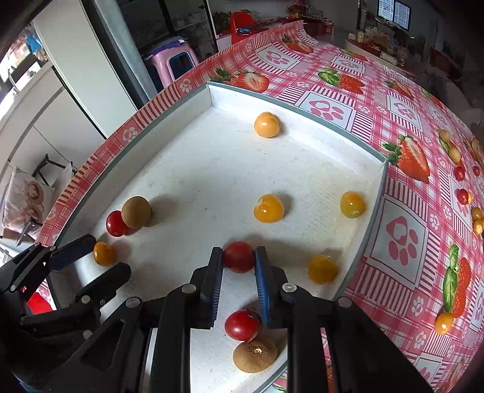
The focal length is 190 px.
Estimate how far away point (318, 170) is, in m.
0.153
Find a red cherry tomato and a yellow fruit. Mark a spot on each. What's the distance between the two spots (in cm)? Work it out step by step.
Red cherry tomato: pixel (237, 255), depth ≈ 11.1 cm
Yellow fruit: pixel (323, 269), depth ≈ 10.6 cm
Offset across the image ≈ 5.6 cm
Depth offset = 11.1 - 10.6 = 0.5 cm
Total distance = sqrt(offset across the image^2 + depth offset^2) = sqrt(5.6^2 + 0.5^2) = 5.6 cm
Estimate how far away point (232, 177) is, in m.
0.158
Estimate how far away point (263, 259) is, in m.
0.102
